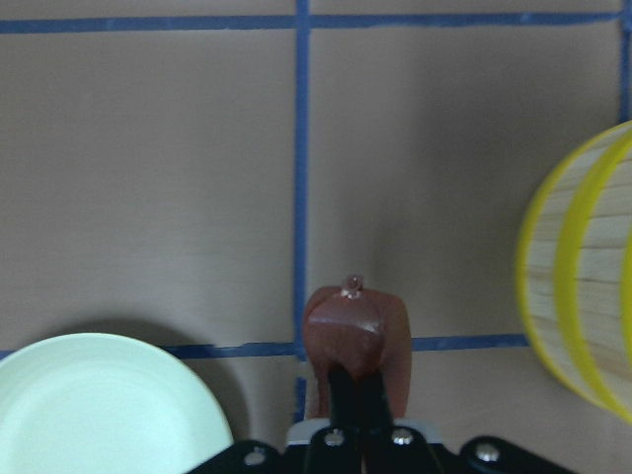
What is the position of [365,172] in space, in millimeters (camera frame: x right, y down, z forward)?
(31, -48, 346)

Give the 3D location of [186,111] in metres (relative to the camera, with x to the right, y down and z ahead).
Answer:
(-0.103, -0.093, 0.343)

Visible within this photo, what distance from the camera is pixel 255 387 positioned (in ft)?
1.166

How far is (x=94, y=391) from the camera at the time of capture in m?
0.343

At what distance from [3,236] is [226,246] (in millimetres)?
170

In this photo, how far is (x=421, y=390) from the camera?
0.356 metres

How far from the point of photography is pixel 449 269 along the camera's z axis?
0.350 metres

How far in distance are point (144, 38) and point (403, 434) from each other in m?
0.332

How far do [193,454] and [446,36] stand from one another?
36.4 centimetres

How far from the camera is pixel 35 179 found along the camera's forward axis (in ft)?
1.139

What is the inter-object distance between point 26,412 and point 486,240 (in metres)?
0.362

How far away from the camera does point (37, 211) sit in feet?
1.145

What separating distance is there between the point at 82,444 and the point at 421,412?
0.844 ft

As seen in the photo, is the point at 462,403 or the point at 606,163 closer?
the point at 606,163

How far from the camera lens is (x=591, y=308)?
0.826ft

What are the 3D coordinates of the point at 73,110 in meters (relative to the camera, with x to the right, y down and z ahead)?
(-0.187, -0.094, 0.343)

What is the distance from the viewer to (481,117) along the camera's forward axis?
0.343 m

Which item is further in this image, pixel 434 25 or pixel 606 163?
pixel 434 25

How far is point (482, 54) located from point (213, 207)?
0.230 meters

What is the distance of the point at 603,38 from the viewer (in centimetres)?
34.0
